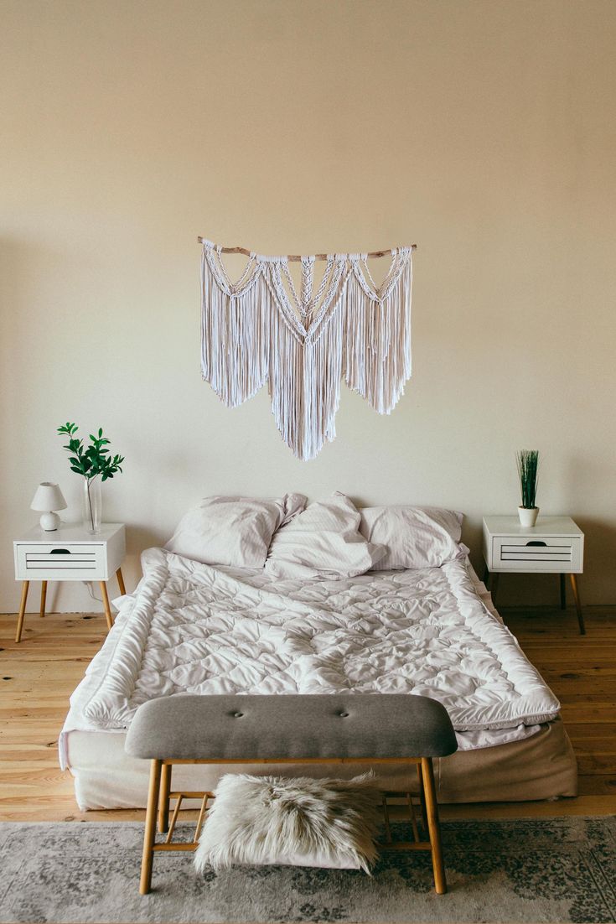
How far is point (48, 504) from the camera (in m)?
3.707
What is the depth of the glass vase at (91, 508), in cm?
387.5
